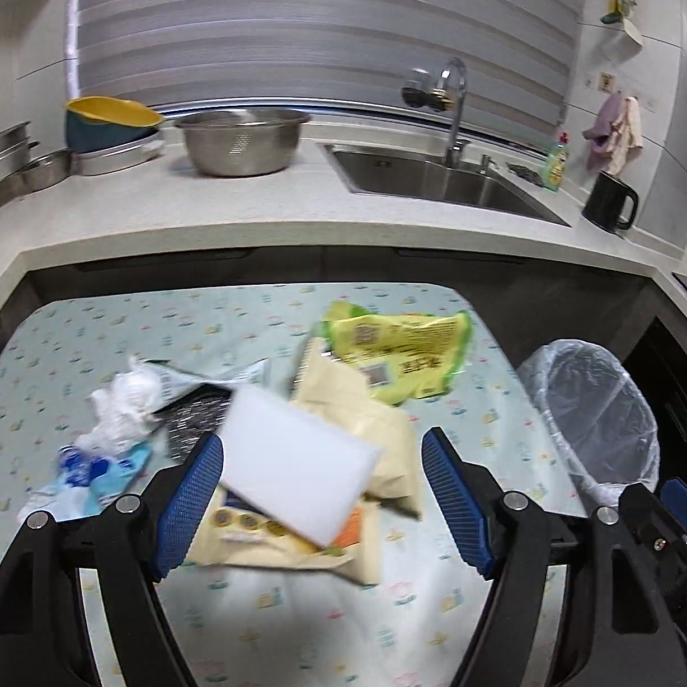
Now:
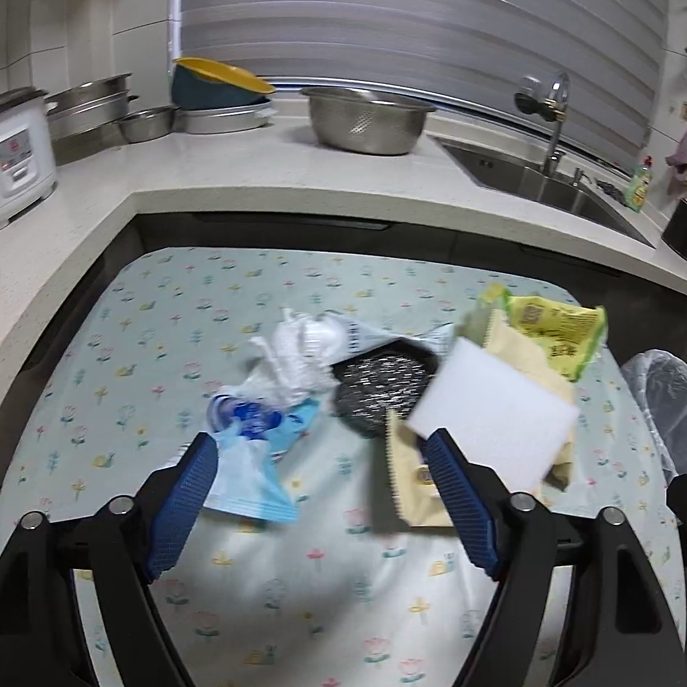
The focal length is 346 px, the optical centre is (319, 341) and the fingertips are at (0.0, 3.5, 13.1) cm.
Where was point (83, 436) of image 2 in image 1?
out of view
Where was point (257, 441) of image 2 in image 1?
[79, 488]
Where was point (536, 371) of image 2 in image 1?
[350, 403]
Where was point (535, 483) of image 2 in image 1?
[340, 528]
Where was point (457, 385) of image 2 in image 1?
[239, 434]
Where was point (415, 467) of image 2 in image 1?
[215, 510]
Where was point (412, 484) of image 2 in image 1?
[209, 526]
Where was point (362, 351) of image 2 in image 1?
[175, 398]
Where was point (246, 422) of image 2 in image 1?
[72, 471]
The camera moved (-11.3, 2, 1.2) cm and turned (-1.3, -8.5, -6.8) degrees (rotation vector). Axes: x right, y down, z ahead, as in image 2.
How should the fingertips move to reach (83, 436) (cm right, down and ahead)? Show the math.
Same point in image 1: out of view, so can't triangulate
Depth by eye ≈ 24.5 cm
Right of the camera ≈ -20.9 cm
Down from the camera ≈ 8.4 cm
Offset = (right, down, depth) − fingertips = (-20.9, 8.4, 24.5) − (0.0, 3.5, 13.1) = (-20.9, 4.9, 11.4) cm
If I closed now, would that point be between the fingertips? no
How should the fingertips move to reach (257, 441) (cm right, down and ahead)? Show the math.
Same point in image 1: (79, 488)
Lens distortion: too large to triangulate
Depth by eye ≈ 19.3 cm
Right of the camera ≈ -3.6 cm
Down from the camera ≈ 5.8 cm
Offset = (right, down, depth) − fingertips = (-3.6, 5.8, 19.3) − (0.0, 3.5, 13.1) = (-3.6, 2.3, 6.2) cm
If I closed now, would that point be between the fingertips? no
